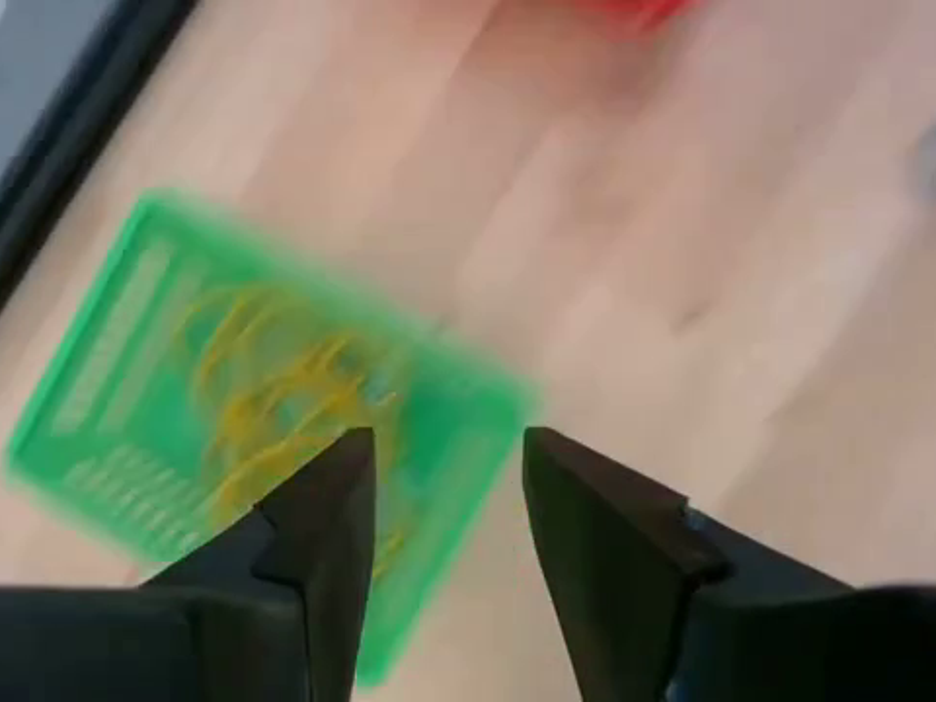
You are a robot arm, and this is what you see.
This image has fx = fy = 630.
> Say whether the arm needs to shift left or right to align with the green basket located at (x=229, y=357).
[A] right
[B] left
[B]
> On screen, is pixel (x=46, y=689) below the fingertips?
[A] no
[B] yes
[B]
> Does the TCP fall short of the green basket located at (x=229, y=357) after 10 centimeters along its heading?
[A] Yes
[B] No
[A]
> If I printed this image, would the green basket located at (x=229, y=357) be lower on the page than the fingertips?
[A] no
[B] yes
[A]
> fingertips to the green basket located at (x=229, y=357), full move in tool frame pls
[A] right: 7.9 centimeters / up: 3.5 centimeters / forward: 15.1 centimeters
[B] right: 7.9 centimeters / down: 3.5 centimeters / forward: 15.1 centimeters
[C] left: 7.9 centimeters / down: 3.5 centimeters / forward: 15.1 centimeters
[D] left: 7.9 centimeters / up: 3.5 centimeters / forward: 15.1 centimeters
[C]
